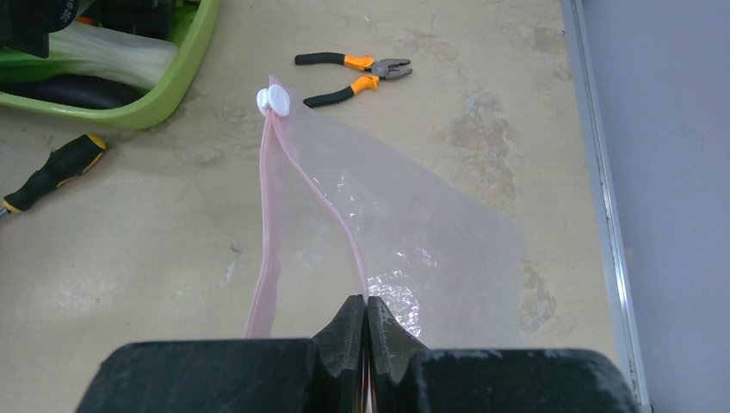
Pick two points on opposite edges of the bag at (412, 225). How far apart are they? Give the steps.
Real size ≈ 29.4 cm
Edges: (263, 217), (517, 232)
Size in pixels = √((517 - 263)² + (232 - 217)²) = 254 px
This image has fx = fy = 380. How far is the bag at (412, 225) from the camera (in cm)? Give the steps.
Distance from the camera = focal length × real size / size in pixels = 380 × 29.4 / 254 = 44.0 cm
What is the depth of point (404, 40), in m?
0.486
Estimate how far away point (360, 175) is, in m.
0.430
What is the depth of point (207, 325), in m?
0.373
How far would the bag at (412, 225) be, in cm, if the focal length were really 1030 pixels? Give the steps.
Distance from the camera = focal length × real size / size in pixels = 1030 × 29.4 / 254 = 119.2 cm
